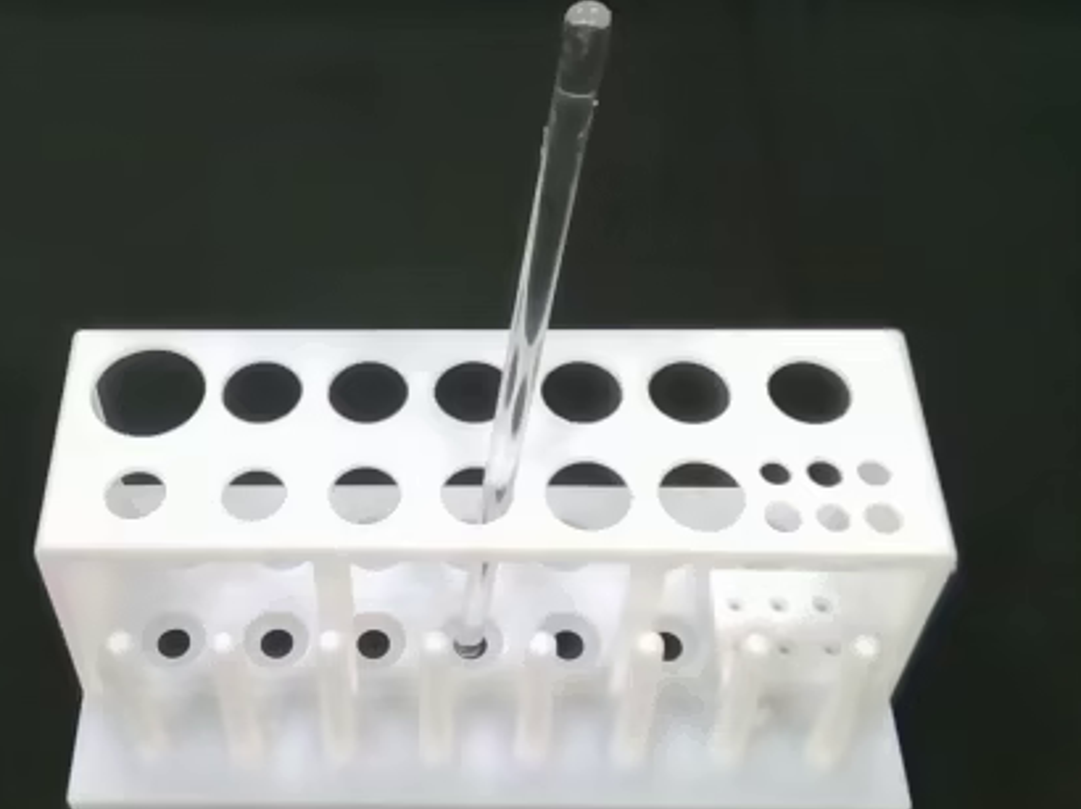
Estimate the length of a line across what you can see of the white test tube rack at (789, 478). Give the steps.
True span ≈ 22.5 cm
Opposite edges: (40, 567), (947, 575)
Span in pixels = sqrt((947 - 40)^2 + (575 - 567)^2) = 907 px
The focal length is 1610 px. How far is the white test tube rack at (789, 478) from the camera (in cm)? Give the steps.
Depth = focal length * true span / span in pixels = 1610 * 22.5 / 907 = 39.9 cm
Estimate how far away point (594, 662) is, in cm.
46.6
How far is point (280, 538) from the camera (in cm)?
39.9
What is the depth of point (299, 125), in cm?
62.4
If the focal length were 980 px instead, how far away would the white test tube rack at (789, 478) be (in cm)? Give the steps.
Depth = focal length * true span / span in pixels = 980 * 22.5 / 907 = 24.3 cm
